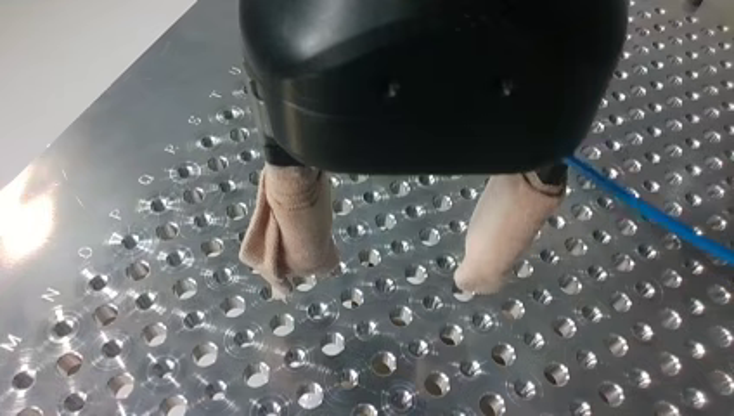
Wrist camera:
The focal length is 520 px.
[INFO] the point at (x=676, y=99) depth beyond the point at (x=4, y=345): 11 centimetres
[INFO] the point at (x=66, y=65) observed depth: 27 centimetres
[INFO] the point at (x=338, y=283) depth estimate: 21 centimetres
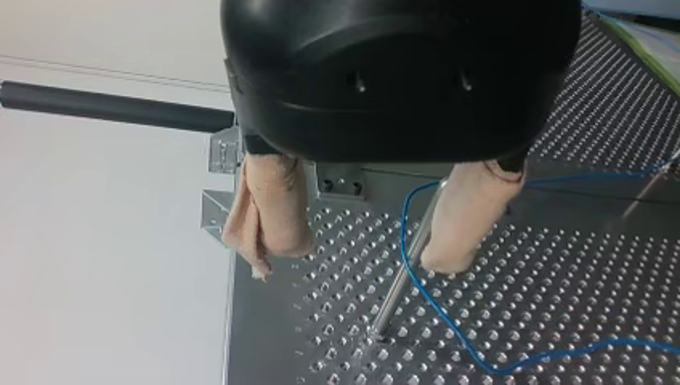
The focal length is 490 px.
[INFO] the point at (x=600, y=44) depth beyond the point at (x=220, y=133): 49 centimetres
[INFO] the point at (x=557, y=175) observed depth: 61 centimetres
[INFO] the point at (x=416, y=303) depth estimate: 41 centimetres
